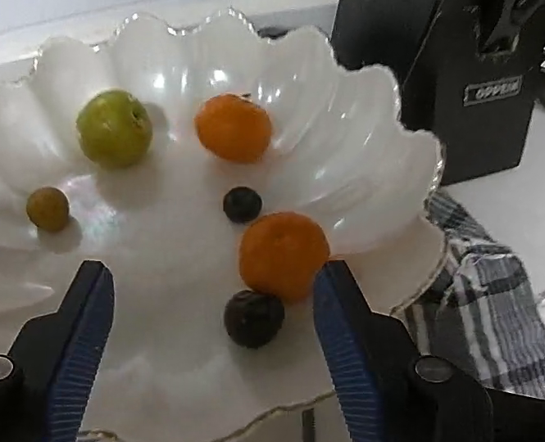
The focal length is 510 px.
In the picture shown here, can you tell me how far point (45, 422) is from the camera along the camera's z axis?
7.0cm

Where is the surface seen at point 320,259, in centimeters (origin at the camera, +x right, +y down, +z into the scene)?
(2.3, 1.8, 24.1)

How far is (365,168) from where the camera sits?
27.4cm

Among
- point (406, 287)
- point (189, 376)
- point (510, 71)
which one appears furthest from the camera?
point (510, 71)

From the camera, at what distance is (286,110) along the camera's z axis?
0.32 metres

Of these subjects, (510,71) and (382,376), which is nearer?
(382,376)

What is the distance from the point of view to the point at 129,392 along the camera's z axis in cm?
21.4

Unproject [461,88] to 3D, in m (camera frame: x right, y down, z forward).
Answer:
(0.108, -0.070, 0.263)

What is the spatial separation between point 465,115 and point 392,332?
21.7 centimetres

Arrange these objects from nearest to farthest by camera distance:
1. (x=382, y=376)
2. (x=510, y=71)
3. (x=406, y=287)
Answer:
(x=382, y=376), (x=406, y=287), (x=510, y=71)

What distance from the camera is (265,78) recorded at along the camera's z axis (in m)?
0.32

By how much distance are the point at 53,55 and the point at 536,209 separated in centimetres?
33.9

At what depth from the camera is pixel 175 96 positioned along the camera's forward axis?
0.33 meters

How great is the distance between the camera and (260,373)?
0.732 feet

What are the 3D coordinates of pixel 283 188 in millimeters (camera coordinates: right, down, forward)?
(6, -19, 301)

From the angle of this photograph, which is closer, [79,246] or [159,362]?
[159,362]

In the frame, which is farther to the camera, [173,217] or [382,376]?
[173,217]

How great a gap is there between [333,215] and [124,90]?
0.17 meters

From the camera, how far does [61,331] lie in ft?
0.29

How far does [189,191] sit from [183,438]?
176 mm

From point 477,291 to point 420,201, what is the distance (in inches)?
2.87

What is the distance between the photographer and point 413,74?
267 mm

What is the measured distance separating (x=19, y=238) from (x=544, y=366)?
0.991 ft
